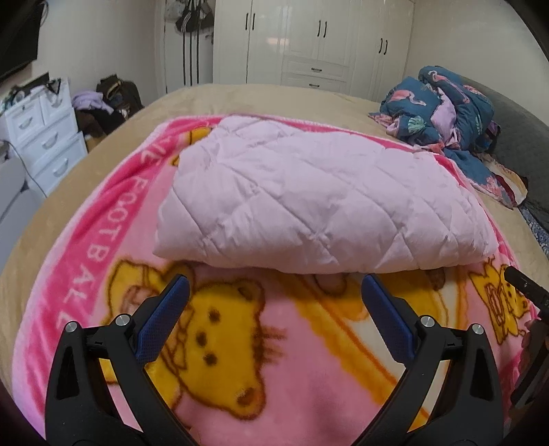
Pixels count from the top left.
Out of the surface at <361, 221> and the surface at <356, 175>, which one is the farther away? the surface at <356, 175>
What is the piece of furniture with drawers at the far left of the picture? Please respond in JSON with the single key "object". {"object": "white drawer unit"}
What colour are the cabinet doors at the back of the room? White
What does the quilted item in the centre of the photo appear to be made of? Padded, quilted fabric
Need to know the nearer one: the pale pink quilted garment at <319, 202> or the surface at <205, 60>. the pale pink quilted garment at <319, 202>
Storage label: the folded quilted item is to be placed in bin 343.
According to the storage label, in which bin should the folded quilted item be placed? The folded quilted item should be placed in bin 343.
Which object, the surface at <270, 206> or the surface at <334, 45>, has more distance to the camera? the surface at <334, 45>
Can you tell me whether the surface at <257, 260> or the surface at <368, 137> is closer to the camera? the surface at <257, 260>
